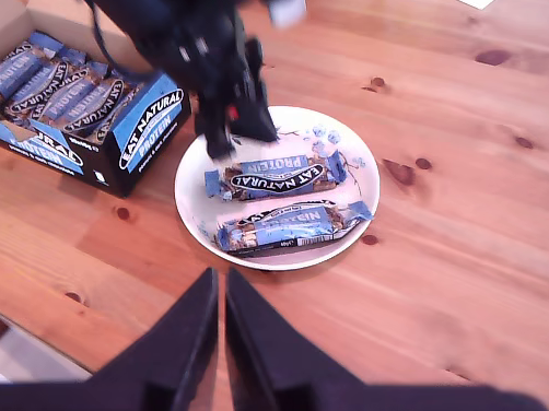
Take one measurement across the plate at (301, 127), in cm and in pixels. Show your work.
Actual span: about 19.1 cm
Opposite edges: (188, 229), (371, 153)
Span in pixels = sqrt((371 - 188)^2 + (229 - 153)^2) = 198 px
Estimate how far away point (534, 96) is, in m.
0.548
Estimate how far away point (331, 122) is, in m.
0.512
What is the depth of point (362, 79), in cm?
59.8
